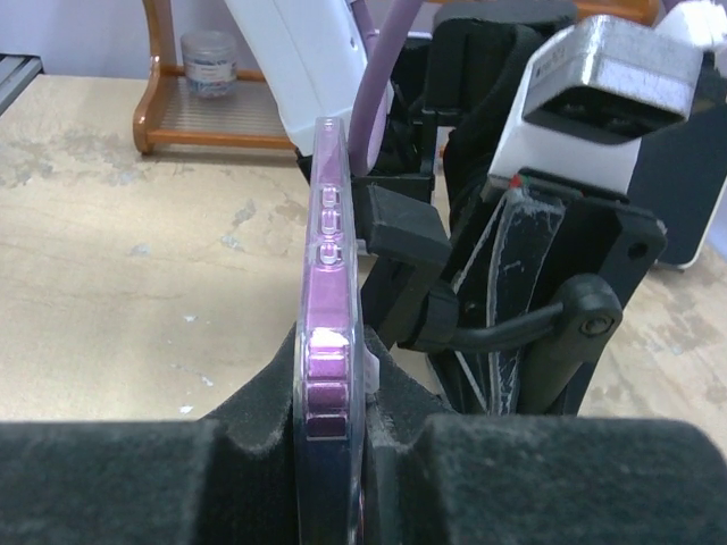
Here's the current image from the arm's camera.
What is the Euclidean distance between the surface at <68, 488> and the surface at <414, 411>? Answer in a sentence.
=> The real-world distance between the surface at <68, 488> and the surface at <414, 411> is approximately 59mm.
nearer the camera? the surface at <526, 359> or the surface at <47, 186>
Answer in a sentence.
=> Between the surface at <526, 359> and the surface at <47, 186>, the one more in the foreground is the surface at <526, 359>.
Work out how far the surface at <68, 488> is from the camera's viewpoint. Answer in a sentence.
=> Seen from the camera, the surface at <68, 488> lies at a depth of 30mm.
